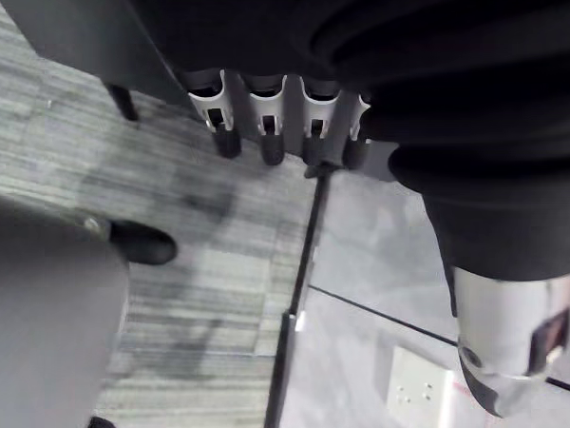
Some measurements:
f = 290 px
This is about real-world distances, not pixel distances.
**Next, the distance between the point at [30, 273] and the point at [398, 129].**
14.4 cm

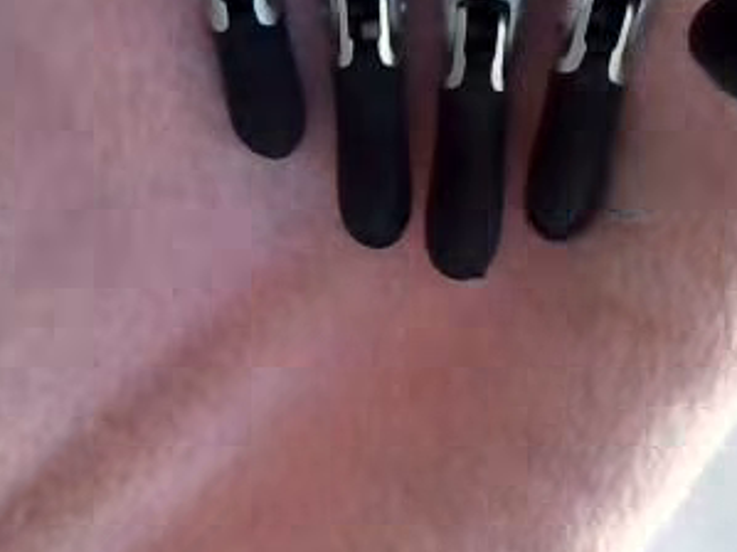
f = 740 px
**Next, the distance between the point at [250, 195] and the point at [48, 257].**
3.5 cm

